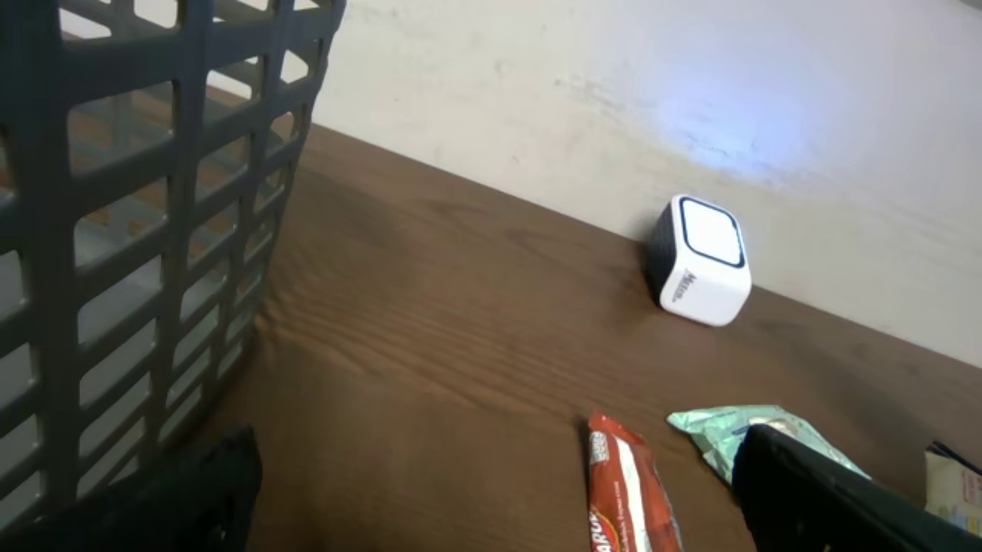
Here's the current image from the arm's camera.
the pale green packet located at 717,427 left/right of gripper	right
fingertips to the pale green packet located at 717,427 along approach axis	8 inches
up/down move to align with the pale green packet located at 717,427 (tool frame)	down: 7 inches
